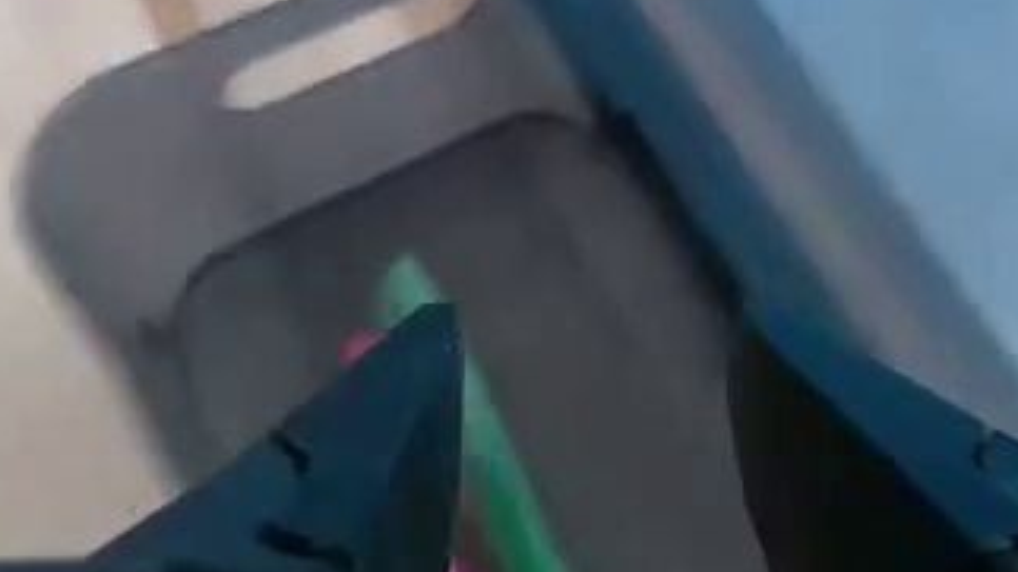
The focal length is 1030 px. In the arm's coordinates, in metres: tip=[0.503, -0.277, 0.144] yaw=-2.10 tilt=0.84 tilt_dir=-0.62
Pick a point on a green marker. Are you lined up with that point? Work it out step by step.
Green marker: pixel (497, 491)
Going straight down, the gripper lands at: (500, 522)
Error right in the picture ≈ -0.001 m
Error up in the picture ≈ 0.006 m
Picture right, in the arm's axes = (cos(yaw), sin(yaw)) = (cos(-2.10), sin(-2.10)) = (-0.505, -0.863)
Picture up, in the arm's axes = (-sin(yaw), cos(yaw)) = (0.863, -0.505)
Move = error right · picture right + error up · picture up = -0.001 · (-0.505, -0.863) + 0.006 · (0.863, -0.505) = (0.006, -0.002) m
New position = tip + move = (0.503, -0.277) + (0.006, -0.002) = (0.509, -0.279) m
Distance to move = √(0.006² + (-0.002)²) = 0.006 m
Lined up (within 0.02 m)? 0.006 < 0.02, so yes
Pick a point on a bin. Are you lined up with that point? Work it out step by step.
Bin: pixel (431, 42)
Going straight down, the gripper lands at: (500, 522)
Error right in the picture ≈ -0.020 m
Error up in the picture ≈ 0.124 m
Picture right, in the arm's axes = (cos(yaw), sin(yaw)) = (cos(-2.10), sin(-2.10)) = (-0.505, -0.863)
Picture up, in the arm's axes = (-sin(yaw), cos(yaw)) = (0.863, -0.505)
Move = error right · picture right + error up · picture up = -0.020 · (-0.505, -0.863) + 0.124 · (0.863, -0.505) = (0.117, -0.045) m
New position = tip + move = (0.503, -0.277) + (0.117, -0.045) = (0.620, -0.322) m
Distance to move = √(0.117² + (-0.045)²) = 0.125 m
Lined up (within 0.02 m)? 0.125 ≥ 0.02, so no
